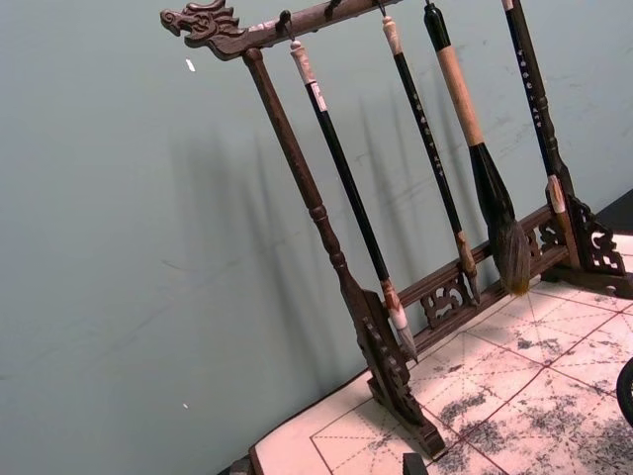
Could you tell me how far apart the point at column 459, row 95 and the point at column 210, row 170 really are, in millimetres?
218 millimetres

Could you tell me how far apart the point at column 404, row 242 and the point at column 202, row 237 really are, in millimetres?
206 millimetres

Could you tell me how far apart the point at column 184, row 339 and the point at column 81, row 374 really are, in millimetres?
91 millimetres

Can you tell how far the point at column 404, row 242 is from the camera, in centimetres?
41.3 centimetres

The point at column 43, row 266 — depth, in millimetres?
322 millimetres

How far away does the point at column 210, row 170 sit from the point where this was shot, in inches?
13.9 inches

